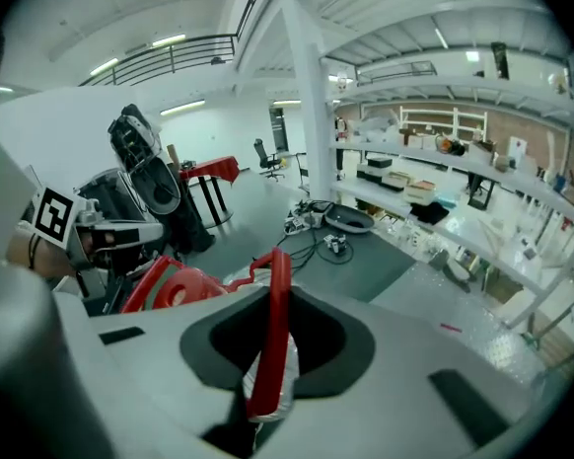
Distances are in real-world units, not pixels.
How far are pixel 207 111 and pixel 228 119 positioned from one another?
68.0 centimetres

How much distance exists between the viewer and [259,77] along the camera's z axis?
243.1cm

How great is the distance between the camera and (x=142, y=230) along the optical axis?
0.495 feet

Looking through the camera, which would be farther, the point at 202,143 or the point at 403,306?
the point at 202,143

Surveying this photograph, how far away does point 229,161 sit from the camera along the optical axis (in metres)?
1.492

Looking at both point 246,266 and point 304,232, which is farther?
point 304,232

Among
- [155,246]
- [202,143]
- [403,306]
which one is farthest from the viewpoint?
[202,143]

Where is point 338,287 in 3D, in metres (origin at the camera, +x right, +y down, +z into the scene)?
(0.328, 0.372, 0.900)

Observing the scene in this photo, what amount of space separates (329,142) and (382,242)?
3.392 feet

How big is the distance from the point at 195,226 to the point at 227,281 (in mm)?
618

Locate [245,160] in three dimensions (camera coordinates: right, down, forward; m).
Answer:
(-1.370, -2.253, 4.437)

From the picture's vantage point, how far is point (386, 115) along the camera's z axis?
860 mm

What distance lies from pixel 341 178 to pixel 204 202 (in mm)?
2453

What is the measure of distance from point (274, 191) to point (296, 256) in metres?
1.569

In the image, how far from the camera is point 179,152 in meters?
3.432

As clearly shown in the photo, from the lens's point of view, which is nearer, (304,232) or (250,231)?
(304,232)

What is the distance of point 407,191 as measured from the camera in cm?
91.6

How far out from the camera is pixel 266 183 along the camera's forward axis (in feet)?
9.830

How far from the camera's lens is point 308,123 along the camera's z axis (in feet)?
4.102

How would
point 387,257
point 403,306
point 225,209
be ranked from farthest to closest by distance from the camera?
point 225,209 > point 387,257 > point 403,306

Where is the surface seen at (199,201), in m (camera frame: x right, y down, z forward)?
(-1.783, -0.543, 2.723)

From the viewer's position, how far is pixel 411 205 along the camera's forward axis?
2.992 feet

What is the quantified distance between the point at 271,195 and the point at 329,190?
105.7cm
